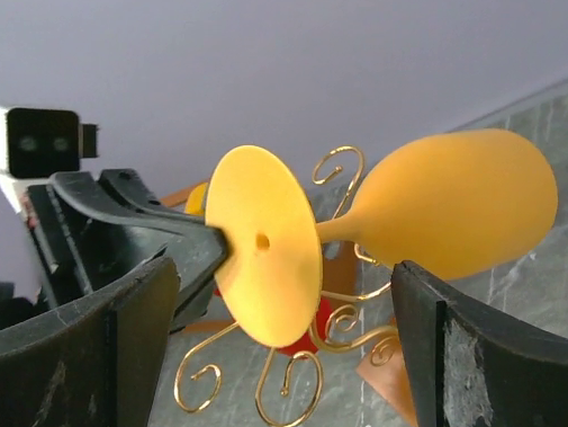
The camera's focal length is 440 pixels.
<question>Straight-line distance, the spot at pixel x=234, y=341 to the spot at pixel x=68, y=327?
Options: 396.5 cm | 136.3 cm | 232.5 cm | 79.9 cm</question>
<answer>79.9 cm</answer>
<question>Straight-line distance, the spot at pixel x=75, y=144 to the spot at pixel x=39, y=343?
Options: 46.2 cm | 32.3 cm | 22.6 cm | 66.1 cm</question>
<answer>22.6 cm</answer>
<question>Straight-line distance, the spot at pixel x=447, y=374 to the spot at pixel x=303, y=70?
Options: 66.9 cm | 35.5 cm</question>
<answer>66.9 cm</answer>
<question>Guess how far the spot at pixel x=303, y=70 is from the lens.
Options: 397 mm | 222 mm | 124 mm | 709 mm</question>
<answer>709 mm</answer>
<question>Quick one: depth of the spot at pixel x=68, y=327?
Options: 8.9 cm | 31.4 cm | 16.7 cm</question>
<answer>8.9 cm</answer>
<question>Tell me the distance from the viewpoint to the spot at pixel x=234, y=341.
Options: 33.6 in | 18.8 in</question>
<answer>33.6 in</answer>
